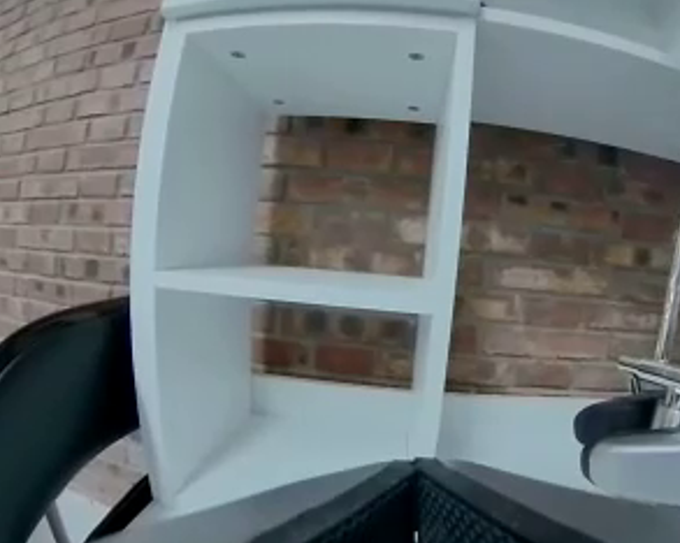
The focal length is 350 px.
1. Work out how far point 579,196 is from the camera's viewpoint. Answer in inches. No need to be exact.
Approx. 20 inches.
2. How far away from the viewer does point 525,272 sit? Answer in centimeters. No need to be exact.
Approx. 53 centimeters.
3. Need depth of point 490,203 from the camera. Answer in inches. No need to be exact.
Approx. 21 inches.
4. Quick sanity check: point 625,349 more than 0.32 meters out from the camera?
Yes.
